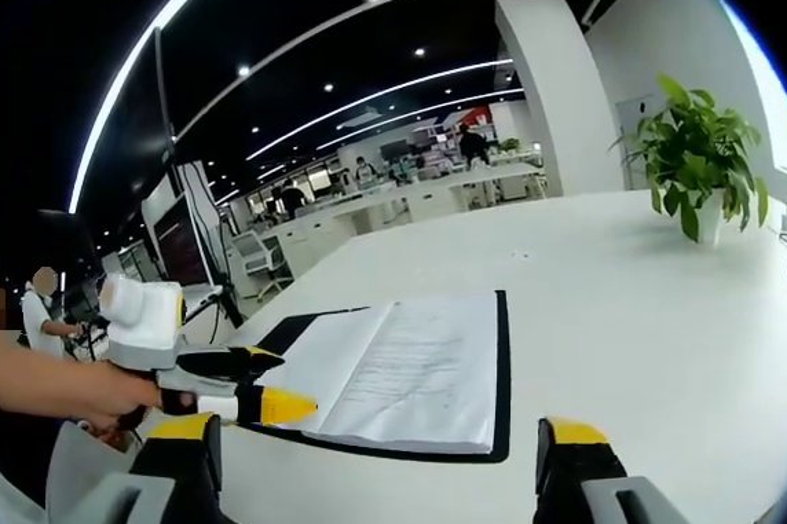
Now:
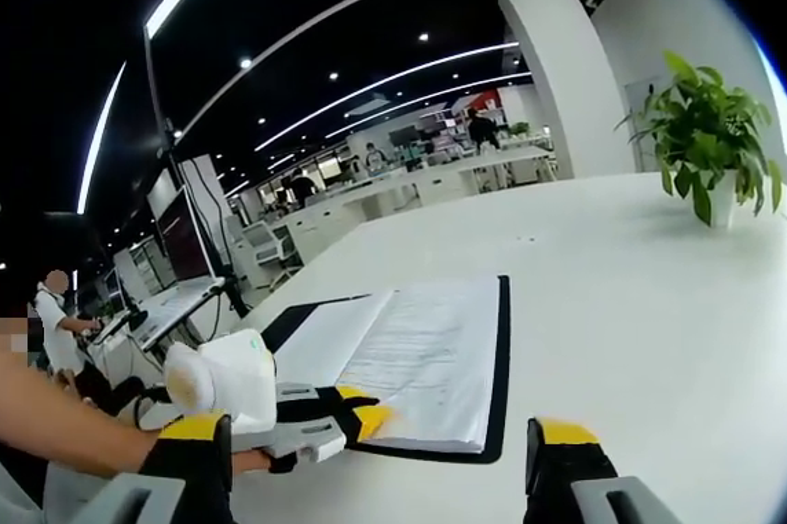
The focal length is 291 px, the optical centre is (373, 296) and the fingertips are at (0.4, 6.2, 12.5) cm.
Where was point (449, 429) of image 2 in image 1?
[457, 432]
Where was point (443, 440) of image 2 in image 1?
[452, 442]
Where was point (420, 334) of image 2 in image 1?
[422, 345]
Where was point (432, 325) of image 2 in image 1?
[434, 336]
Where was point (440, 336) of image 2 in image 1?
[443, 346]
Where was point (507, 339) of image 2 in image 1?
[507, 349]
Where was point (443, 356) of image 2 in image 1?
[447, 365]
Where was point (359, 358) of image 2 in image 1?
[365, 366]
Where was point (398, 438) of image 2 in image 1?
[407, 440]
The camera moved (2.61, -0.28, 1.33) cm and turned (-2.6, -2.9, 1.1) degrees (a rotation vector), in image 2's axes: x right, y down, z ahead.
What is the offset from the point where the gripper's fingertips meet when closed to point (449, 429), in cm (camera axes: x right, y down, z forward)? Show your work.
Match in image 1: (457, 432)
Lens distortion: too large to triangulate
Depth by eye ~ 22.4 cm
Right of the camera ~ 6.4 cm
Down from the camera ~ 11.4 cm
From the fingertips = (right, down, depth) - fingertips = (6.4, 11.4, 22.4) - (0.4, 6.2, 12.5) = (6.0, 5.2, 9.9) cm
Would closing now pinch that exact spot? no
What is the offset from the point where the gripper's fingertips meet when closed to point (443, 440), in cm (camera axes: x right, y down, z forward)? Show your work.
Match in image 1: (452, 442)
Lens distortion: too large to triangulate
Depth by eye ~ 21.7 cm
Right of the camera ~ 5.8 cm
Down from the camera ~ 12.0 cm
From the fingertips = (right, down, depth) - fingertips = (5.8, 12.0, 21.7) - (0.4, 6.2, 12.5) = (5.4, 5.8, 9.2) cm
Would closing now pinch that exact spot? no
